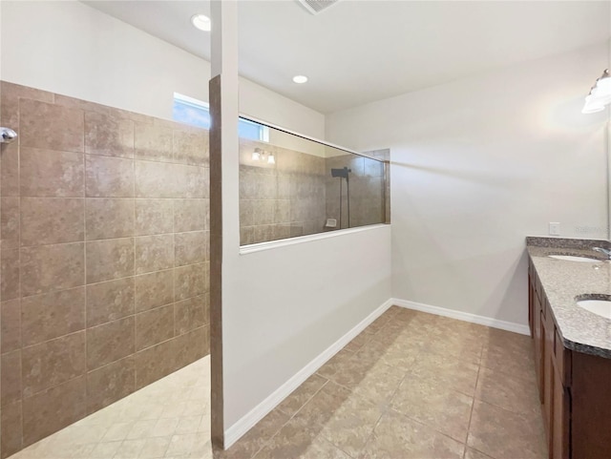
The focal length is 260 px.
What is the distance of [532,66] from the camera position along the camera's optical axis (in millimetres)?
2555

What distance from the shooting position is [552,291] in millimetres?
1337

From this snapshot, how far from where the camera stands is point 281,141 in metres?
2.43

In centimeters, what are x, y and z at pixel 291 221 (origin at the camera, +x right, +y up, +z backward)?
(-13, 7, -238)

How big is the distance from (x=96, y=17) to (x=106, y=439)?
271 cm

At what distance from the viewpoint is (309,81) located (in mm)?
2977

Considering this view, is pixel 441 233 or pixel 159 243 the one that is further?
pixel 441 233

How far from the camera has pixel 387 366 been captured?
217 centimetres

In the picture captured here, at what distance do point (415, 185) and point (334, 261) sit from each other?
1671 millimetres

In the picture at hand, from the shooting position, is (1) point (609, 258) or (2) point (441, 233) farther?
(2) point (441, 233)

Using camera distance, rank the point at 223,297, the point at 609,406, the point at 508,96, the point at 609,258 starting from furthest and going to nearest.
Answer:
the point at 508,96, the point at 609,258, the point at 223,297, the point at 609,406

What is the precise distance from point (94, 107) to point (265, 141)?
3.91 ft

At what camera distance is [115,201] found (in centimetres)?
184

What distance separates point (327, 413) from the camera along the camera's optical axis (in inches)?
66.7

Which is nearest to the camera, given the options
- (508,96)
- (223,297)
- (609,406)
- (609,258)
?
(609,406)

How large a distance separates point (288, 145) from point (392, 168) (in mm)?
1593

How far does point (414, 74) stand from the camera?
2.82m

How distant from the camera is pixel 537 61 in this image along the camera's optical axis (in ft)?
8.30

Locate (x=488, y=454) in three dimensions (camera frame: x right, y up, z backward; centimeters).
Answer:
(97, -120, -140)

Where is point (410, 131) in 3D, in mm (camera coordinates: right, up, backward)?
(1309, 1231, -3295)

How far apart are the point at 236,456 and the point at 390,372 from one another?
126cm

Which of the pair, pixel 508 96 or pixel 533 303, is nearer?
pixel 533 303

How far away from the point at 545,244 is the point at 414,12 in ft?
7.78
